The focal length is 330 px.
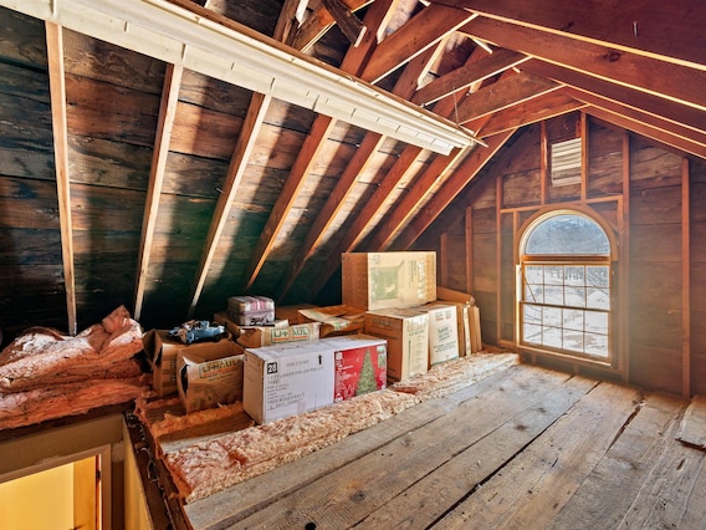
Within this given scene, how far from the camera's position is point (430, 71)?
7.30 feet

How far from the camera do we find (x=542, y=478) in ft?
5.44

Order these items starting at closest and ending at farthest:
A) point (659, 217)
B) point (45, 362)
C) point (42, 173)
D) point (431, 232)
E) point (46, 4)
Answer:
point (46, 4) → point (42, 173) → point (45, 362) → point (659, 217) → point (431, 232)

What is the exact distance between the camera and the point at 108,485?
92.8 inches

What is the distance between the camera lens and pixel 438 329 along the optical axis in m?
3.10

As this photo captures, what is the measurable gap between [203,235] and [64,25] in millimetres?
1645

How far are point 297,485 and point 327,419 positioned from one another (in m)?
0.52

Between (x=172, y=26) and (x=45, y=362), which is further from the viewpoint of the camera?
(x=45, y=362)

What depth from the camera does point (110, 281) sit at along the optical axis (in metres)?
2.64

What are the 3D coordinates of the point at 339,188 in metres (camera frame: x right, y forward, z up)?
(-0.11, 2.70, 0.62)

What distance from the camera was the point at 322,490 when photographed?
1.53 meters

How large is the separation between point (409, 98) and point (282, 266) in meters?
2.08

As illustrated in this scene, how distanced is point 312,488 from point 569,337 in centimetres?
278

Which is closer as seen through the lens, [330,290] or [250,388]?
[250,388]

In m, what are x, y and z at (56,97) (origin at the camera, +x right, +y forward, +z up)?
(-1.25, 1.37, 0.70)

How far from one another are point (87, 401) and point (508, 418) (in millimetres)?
2850

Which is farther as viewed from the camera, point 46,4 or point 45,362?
point 45,362

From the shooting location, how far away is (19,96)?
1.48 meters

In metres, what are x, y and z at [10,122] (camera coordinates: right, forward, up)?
(-1.63, 1.54, 0.68)

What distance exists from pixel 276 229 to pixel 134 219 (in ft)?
3.17

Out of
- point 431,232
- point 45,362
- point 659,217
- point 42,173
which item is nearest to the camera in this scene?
point 42,173

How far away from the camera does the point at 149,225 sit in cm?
208

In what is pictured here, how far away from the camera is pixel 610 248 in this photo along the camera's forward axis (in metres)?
2.85
